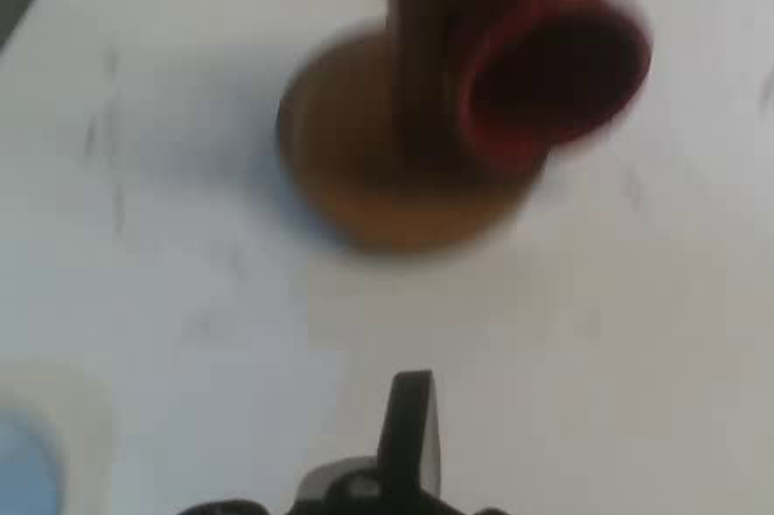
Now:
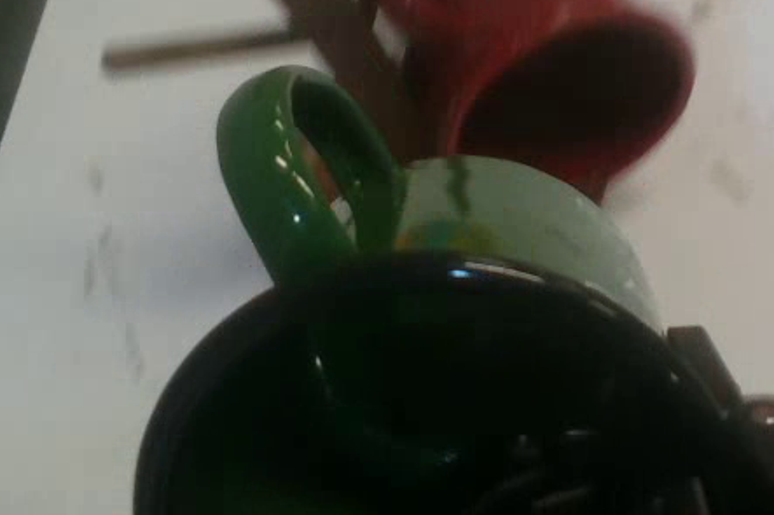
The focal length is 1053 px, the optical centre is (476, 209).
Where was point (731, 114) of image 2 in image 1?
[643, 138]
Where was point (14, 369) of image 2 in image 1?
[7, 196]
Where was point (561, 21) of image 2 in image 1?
[567, 3]
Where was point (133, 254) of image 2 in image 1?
[134, 130]
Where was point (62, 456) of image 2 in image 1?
[40, 272]
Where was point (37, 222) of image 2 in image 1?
[48, 86]
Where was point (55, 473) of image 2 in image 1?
[31, 284]
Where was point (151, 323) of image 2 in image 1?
[140, 186]
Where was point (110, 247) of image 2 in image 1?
[114, 120]
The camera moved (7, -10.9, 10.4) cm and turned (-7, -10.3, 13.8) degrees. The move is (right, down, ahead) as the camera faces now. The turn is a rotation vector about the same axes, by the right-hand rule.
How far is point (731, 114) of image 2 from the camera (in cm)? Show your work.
In image 1: (643, 138)
Lens distortion: small
Corrected for the turn = (643, 138) rotated by (7, 10.3, -13.8) degrees = (809, -63)
Shift in y = -63 - 114 = -177 px
Pixels from centre = -63 - 209 = -272 px
Depth = (focal length × move down - pixels from centre × move ahead) / shift = (1053 × (-10.9) - (-272) × 10.4) / (-177) = (-11477.7 - (-2828.8)) / (-177) = -8648.9 / (-177) = 48.9 cm
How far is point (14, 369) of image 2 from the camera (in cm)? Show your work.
In image 1: (7, 196)
Lens distortion: small
Corrected for the turn = (7, 196) rotated by (7, 10.3, -13.8) degrees = (211, 157)
Shift in y = 157 - 369 = -212 px
Pixels from centre = 157 - 209 = -52 px
Depth = (focal length × move down - pixels from centre × move ahead) / shift = (1053 × (-10.9) - (-52) × 10.4) / (-212) = (-11477.7 - (-540.8)) / (-212) = -10936.9 / (-212) = 51.6 cm
